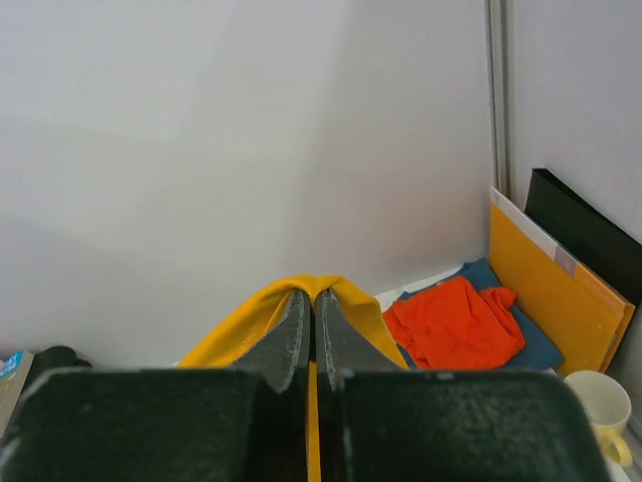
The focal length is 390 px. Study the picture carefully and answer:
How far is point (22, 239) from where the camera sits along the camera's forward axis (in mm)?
723

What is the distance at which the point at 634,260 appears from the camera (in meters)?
0.486

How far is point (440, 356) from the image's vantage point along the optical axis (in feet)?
2.306

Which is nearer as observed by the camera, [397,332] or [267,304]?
[267,304]

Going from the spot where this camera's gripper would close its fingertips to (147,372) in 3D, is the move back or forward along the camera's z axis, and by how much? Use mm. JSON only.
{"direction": "back", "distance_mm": 114}

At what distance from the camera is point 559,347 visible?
2.201ft

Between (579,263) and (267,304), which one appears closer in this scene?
(267,304)

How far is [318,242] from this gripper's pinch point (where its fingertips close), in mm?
669

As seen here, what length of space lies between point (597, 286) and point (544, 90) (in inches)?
11.36

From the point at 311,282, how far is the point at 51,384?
0.117 m

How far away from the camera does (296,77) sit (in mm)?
618

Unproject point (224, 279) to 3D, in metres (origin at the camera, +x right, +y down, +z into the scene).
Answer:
(-0.204, 0.081, 0.845)

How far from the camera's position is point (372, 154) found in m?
0.714

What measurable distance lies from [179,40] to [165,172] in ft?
0.712

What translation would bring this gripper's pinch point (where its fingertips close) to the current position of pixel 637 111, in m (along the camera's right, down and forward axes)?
(0.350, -0.163, 0.275)

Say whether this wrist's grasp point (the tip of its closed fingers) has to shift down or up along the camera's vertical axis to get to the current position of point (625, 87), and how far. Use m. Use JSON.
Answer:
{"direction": "up", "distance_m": 0.191}

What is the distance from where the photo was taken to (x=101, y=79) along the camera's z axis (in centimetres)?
58.4

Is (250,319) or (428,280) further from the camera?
(428,280)

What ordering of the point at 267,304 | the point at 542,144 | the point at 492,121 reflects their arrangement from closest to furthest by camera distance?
the point at 267,304, the point at 542,144, the point at 492,121

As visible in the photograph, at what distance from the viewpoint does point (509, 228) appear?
72.0 cm

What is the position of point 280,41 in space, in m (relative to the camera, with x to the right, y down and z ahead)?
(-0.058, -0.300, 0.585)

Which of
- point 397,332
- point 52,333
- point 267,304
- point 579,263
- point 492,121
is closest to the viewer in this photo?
point 267,304

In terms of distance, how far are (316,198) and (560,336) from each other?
1.607ft

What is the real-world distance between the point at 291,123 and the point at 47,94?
37.2cm

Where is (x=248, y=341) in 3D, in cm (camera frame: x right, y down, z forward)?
(-2.8, 3.9, 15.5)

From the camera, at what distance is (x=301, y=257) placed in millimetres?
836

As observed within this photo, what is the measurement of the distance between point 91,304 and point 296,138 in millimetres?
573
